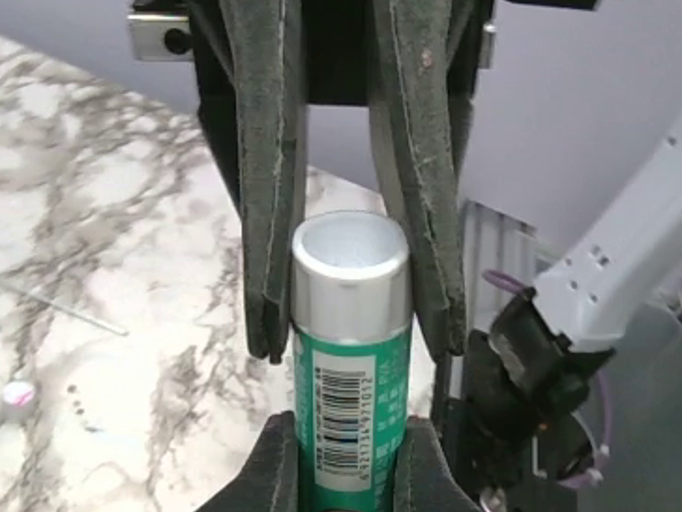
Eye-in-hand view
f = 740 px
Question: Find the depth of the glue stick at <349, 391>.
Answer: 11.3 cm.

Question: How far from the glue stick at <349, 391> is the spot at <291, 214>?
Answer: 2.9 cm.

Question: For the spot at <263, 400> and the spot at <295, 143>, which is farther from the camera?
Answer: The spot at <263, 400>.

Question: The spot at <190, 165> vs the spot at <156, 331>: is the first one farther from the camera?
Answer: Yes.

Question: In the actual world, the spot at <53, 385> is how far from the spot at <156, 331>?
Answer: 9.3 cm.

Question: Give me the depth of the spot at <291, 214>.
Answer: 10.7 cm.

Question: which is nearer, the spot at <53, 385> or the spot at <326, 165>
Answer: The spot at <53, 385>.

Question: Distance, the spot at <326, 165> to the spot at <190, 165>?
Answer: 16.1 cm.

